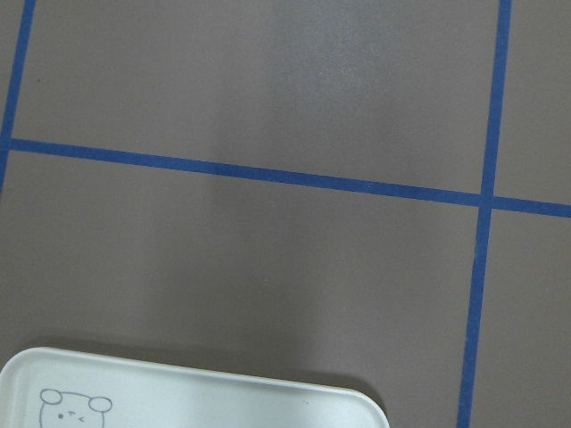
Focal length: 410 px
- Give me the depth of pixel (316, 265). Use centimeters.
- 33.4 cm.
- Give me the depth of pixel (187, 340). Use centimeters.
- 33.5 cm.
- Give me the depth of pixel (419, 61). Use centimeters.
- 33.9 cm.
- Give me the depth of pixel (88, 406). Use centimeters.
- 33.2 cm.
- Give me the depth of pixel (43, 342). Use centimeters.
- 34.0 cm.
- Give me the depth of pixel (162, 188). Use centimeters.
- 34.3 cm.
